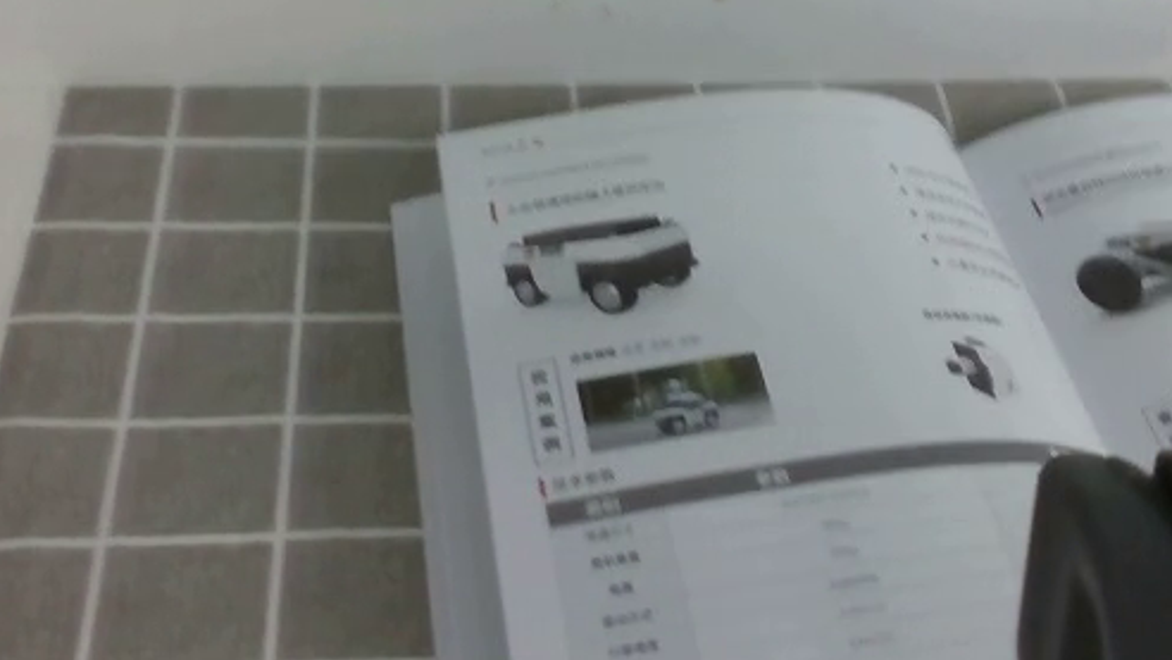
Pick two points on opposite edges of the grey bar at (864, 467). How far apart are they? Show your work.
True span ~ 16.0 cm
Endpoints: (546, 510), (1052, 443)
Span in pixels = sqrt((1052 - 546)**2 + (510 - 443)**2) = 510 px
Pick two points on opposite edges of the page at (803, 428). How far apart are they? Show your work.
True span ~ 19.5 cm
Endpoints: (483, 472), (1073, 391)
Span in pixels = sqrt((1073 - 483)**2 + (472 - 391)**2) = 596 px
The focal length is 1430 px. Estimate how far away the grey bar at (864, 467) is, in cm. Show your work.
Depth = focal length * true span / span in pixels = 1430 * 16.0 / 510 = 44.9 cm
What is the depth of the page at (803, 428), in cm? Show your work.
Depth = focal length * true span / span in pixels = 1430 * 19.5 / 596 = 46.8 cm
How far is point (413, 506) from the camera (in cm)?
44.0
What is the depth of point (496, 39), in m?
0.54
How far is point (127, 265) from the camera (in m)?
0.50
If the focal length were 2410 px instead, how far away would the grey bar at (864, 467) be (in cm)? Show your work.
Depth = focal length * true span / span in pixels = 2410 * 16.0 / 510 = 75.6 cm
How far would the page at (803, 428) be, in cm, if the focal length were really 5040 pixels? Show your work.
Depth = focal length * true span / span in pixels = 5040 * 19.5 / 596 = 164.9 cm
